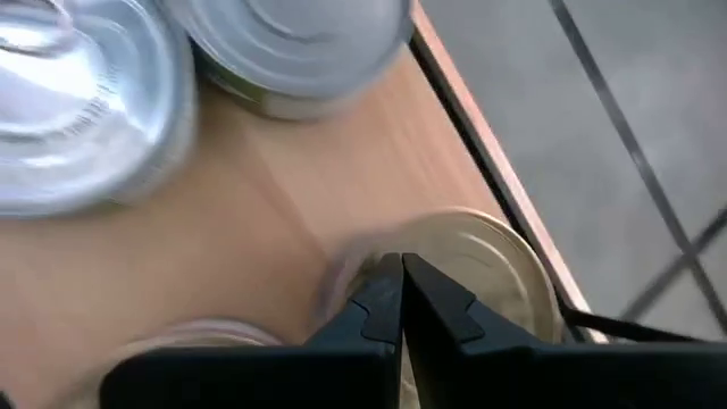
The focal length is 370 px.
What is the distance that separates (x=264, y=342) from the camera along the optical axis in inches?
5.52

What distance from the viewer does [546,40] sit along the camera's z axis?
3.149 ft

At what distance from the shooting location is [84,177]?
0.098 meters

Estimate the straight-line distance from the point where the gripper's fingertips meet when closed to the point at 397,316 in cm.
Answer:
4.2

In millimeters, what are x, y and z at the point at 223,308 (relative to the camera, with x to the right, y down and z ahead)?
(-55, 38, 138)

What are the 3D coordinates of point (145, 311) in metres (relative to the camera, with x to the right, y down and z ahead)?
(-0.079, 0.038, 0.130)

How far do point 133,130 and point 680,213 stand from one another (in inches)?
54.17

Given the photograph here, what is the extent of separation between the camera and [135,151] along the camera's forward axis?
0.339ft

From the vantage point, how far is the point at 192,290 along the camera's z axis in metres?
0.135

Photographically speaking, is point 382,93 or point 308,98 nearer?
point 308,98

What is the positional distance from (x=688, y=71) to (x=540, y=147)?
0.675m

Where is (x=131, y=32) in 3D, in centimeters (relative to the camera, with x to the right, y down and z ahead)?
(-7.0, -5.1, 10.7)

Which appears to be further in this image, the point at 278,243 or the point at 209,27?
the point at 278,243

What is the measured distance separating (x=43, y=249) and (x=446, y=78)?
0.186 metres

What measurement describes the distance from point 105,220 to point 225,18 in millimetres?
81

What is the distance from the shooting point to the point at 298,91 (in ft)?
0.418

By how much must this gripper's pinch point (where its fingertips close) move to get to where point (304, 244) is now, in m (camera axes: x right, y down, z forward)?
(-0.037, -0.003, 0.040)

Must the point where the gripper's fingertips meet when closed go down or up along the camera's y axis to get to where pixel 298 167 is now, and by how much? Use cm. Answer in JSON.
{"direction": "up", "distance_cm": 3.4}

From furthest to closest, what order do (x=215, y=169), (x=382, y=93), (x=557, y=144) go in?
(x=557, y=144)
(x=382, y=93)
(x=215, y=169)

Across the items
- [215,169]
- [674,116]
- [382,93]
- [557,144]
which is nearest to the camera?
[215,169]

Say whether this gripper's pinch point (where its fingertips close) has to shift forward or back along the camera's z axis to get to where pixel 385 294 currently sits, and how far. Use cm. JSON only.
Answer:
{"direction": "back", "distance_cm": 3.3}

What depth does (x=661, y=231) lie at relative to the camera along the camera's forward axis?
1.036 m

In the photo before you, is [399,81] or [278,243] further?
[399,81]

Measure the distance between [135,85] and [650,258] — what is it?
125.1 centimetres

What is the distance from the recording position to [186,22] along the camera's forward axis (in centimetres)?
11.6

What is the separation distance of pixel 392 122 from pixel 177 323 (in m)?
0.119

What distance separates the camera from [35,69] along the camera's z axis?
0.317 ft
